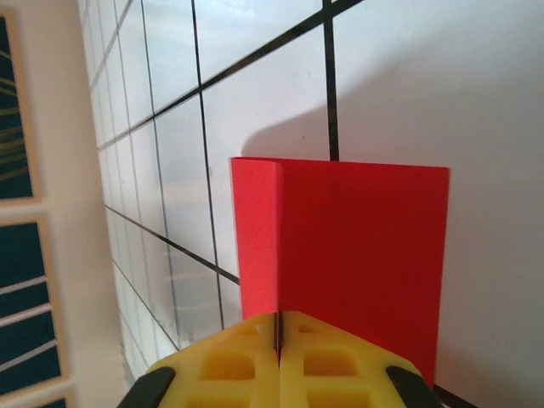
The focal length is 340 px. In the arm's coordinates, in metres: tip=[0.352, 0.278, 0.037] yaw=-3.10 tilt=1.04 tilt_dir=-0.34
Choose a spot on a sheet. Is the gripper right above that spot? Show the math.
Sheet: at (358, 255)
Going straight down, the gripper lands at: (345, 309)
Error right in the image ≈ 0.013 m
Error up in the image ≈ 0.021 m
Image right, in the arm's axes = (cos(yaw), sin(yaw)) = (cos(-3.10), sin(-3.10)) = (-0.999, -0.042)
Image up, in the arm's axes = (-sin(yaw), cos(yaw)) = (0.042, -0.999)
Move = error right × image right + error up × image up = 0.013 × (-0.999, -0.042) + 0.021 × (0.042, -0.999) = (-0.012, -0.022) m
Goal = tip + move = (0.352, 0.278) + (-0.012, -0.022) = (0.340, 0.256) m
Length of the move = √((-0.012)² + (-0.022)²) = 0.025 m
Lined up (within 0.02 m)? 0.025 ≥ 0.02, so no
